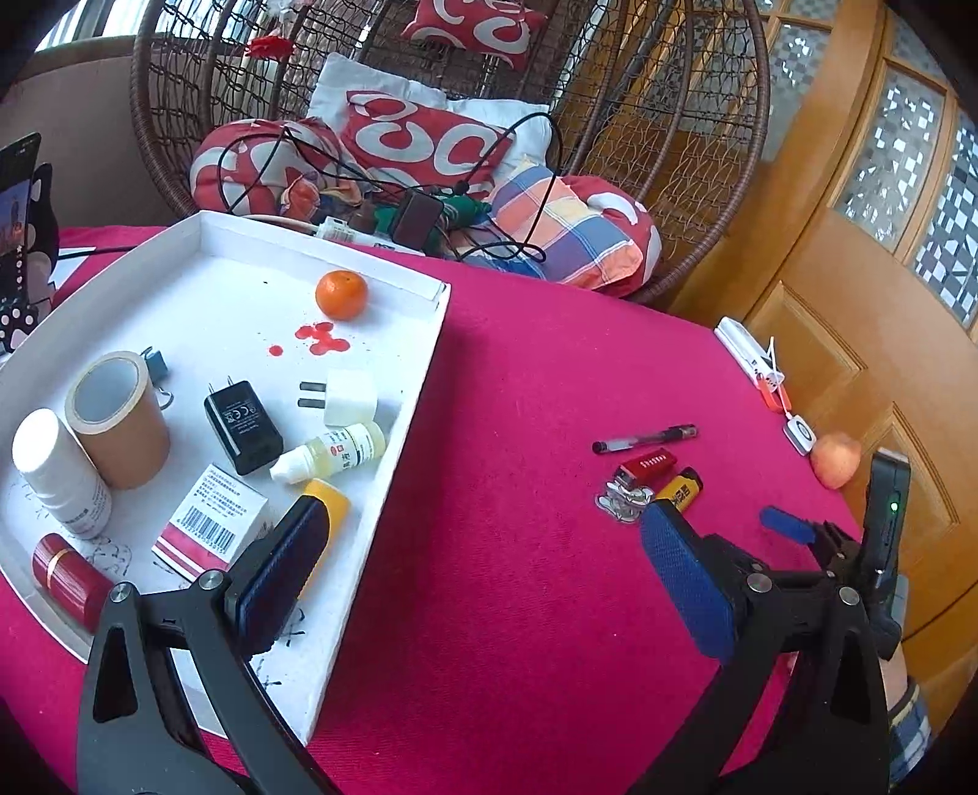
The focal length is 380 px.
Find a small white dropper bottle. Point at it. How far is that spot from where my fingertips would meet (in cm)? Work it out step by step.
Where the fingertips would meet: at (483, 497), depth ≈ 13.1 cm
Small white dropper bottle: at (330, 456), depth ≈ 17.0 cm
Forward = object depth − fingertip depth = 17.0 − 13.1 = 3.9 cm
Right of the fingertips ≈ -7.4 cm
Down from the fingertips ≈ -0.7 cm
Total distance = √(forward² + right² + down²) = √(3.9² + (-7.4)² + (-0.7)²) = 8.4 cm
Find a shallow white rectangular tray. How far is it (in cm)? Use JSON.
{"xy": [391, 464], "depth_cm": 15.8}
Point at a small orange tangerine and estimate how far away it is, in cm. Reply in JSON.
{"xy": [341, 295], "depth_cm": 25.0}
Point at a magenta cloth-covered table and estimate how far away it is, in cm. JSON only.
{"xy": [525, 441], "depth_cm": 25.2}
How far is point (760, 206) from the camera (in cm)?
51.2
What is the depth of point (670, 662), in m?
0.164
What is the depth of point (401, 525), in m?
0.180
